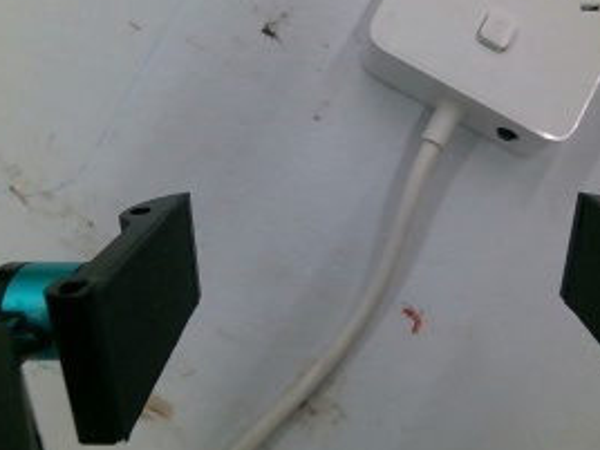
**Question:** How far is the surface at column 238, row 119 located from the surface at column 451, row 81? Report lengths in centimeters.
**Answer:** Approximately 8.9 cm.

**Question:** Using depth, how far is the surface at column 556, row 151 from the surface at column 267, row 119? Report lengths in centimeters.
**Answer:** Approximately 12.4 cm.

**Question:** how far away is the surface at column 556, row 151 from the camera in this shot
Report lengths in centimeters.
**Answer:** Approximately 19.9 cm.

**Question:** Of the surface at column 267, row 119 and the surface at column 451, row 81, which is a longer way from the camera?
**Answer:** The surface at column 267, row 119.

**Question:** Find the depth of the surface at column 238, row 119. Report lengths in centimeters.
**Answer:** Approximately 20.8 cm.

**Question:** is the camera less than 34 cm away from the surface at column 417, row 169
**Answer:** Yes.

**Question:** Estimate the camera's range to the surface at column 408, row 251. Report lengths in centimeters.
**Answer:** Approximately 20.2 cm.

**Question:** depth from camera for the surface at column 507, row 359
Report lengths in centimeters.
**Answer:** Approximately 19.8 cm.

